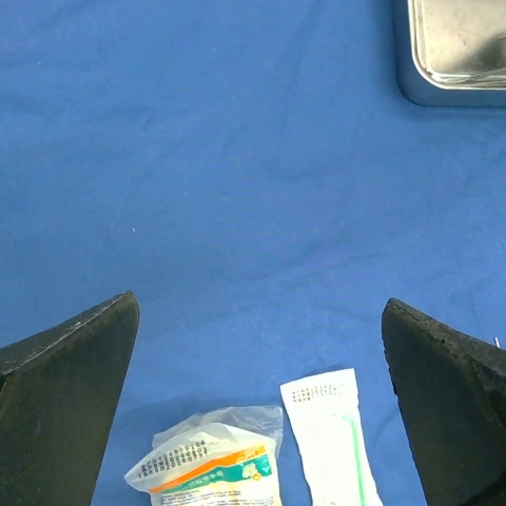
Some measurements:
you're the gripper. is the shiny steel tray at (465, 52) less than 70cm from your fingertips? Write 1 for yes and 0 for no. 1
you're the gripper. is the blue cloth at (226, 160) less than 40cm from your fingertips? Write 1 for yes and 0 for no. 1
